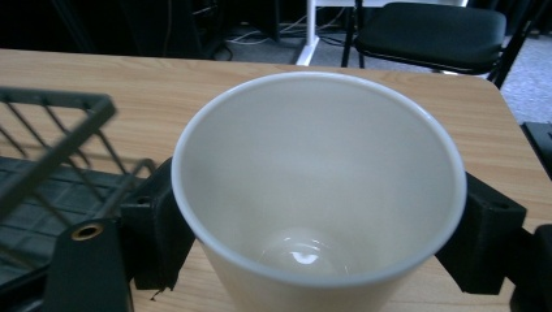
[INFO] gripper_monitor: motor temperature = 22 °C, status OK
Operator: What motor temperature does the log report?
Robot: The log reports a motor temperature of 22 °C.
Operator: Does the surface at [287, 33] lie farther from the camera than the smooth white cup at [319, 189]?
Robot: Yes
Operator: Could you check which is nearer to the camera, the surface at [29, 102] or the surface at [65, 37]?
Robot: The surface at [29, 102]
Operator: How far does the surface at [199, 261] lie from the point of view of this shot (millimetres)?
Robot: ~183mm
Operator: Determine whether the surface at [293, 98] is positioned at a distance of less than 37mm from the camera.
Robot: No
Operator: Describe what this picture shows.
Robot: A white cup is held between two black gripper fingers above a light wood-grain table, with a dark wire rack to the left and a black chair in the background.
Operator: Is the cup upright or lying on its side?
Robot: The cup is upright, with its opening facing up.
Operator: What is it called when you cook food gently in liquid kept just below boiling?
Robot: Simmering
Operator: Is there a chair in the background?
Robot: Yes, there is a black chair behind the table.
